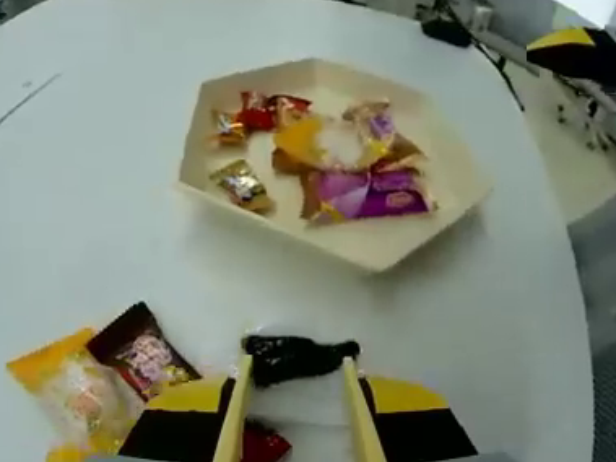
Prompt: How far is the red packet seen at column 265, row 453 from where the picture was taken?
Response: 12.0 cm.

Prompt: How far is the yellow packet seen at column 72, row 399 from where the picture was taken?
Response: 11.0 cm.

Prompt: How far is the dark brown packet seen at column 142, row 352 from where the picture was taken?
Response: 13.4 cm.

Prompt: How far is point column 464, row 378 from where the picture was taken?
Response: 15.8 cm.

